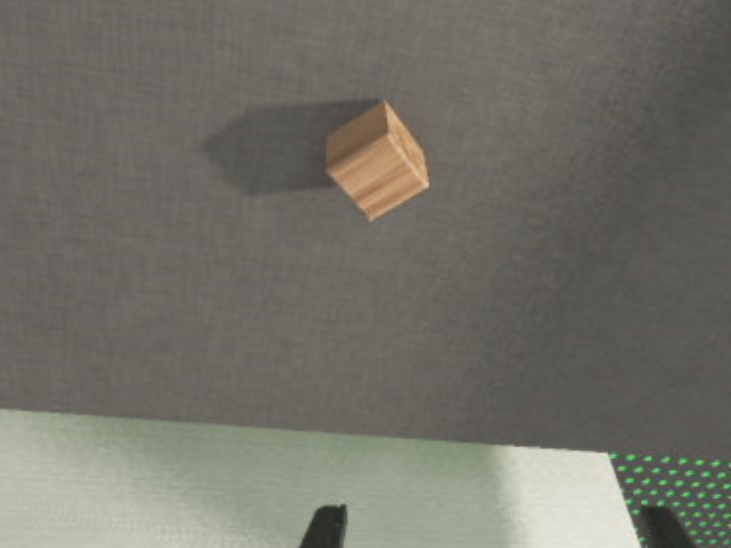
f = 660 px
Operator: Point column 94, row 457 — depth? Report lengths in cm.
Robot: 71.3 cm
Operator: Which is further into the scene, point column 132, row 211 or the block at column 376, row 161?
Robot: point column 132, row 211
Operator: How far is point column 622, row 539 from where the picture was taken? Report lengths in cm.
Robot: 75.9 cm
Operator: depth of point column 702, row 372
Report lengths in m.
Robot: 0.415 m
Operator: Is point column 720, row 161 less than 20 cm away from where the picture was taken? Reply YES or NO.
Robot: NO
